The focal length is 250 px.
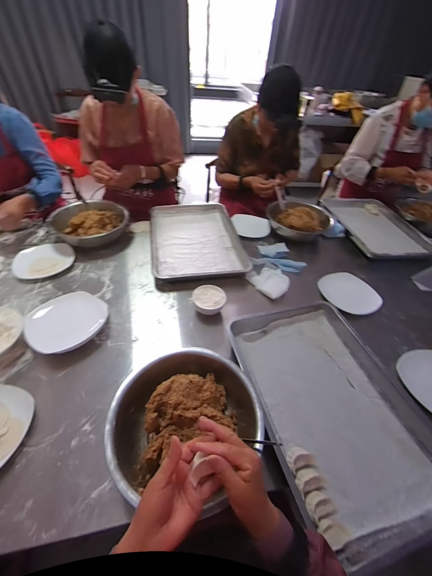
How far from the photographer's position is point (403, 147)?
109.0 cm

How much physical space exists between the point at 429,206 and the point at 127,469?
1310 millimetres

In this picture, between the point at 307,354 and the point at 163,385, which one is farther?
the point at 307,354

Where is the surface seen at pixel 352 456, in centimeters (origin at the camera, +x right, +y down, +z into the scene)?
(26.2, 32.4, 47.6)

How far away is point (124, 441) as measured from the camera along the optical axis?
43.8cm

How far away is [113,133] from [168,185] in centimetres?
28.6

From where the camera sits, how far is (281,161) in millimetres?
1178

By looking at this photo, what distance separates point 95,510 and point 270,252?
823mm

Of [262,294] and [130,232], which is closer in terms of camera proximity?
[262,294]

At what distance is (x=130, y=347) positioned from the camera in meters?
0.635

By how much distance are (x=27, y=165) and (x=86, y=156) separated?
221 mm

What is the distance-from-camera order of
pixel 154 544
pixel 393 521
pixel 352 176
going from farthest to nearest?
pixel 352 176 > pixel 393 521 > pixel 154 544

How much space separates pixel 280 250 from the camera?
2.998 feet

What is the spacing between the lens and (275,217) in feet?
3.544

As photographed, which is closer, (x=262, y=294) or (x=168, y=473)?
(x=168, y=473)

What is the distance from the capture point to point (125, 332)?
664 millimetres

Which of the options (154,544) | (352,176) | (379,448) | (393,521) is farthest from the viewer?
(352,176)

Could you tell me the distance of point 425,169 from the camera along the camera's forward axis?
1011 millimetres

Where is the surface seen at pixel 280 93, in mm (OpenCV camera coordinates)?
(242, -731, 929)

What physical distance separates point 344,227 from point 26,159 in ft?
4.134

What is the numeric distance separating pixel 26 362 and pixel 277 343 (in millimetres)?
619

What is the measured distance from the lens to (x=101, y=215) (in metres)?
0.927

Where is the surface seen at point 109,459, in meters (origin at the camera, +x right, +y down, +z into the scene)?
(-0.171, 0.276, 0.399)
